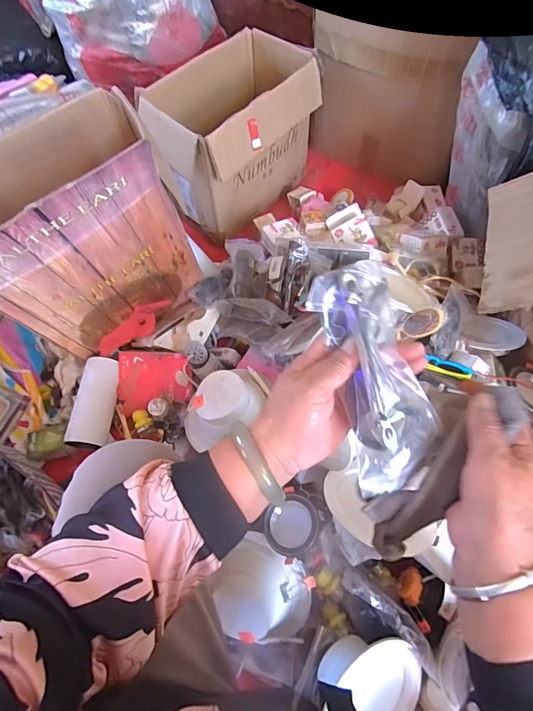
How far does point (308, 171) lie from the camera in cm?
120.0

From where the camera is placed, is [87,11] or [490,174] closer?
[490,174]

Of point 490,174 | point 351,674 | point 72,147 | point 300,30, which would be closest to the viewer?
point 351,674

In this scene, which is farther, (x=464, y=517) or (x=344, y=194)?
(x=344, y=194)

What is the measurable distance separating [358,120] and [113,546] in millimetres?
1122

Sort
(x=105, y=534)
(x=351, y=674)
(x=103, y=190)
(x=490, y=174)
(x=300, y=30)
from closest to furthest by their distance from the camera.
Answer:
(x=105, y=534), (x=103, y=190), (x=351, y=674), (x=490, y=174), (x=300, y=30)

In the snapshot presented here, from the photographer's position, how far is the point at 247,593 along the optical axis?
645 mm

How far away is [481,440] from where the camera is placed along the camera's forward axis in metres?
0.300

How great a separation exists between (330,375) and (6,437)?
2.668 feet

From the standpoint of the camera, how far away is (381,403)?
30.8cm

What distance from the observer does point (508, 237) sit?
70.7 centimetres

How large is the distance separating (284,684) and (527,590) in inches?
21.26

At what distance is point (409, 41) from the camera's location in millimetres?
836

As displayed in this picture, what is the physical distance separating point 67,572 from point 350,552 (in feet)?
1.553

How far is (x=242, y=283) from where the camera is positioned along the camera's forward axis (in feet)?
2.957

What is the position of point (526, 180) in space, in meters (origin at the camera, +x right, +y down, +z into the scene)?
(0.470, -0.315, 0.733)

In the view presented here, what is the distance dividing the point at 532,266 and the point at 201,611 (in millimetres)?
668

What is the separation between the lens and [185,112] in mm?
989

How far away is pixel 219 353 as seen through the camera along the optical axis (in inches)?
34.21

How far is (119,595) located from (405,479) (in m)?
0.223

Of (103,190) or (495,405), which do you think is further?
(103,190)

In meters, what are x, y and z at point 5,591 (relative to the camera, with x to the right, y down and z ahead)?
(-0.170, 0.153, 0.264)

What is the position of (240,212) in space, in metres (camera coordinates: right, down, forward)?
(-0.067, -0.373, 1.057)
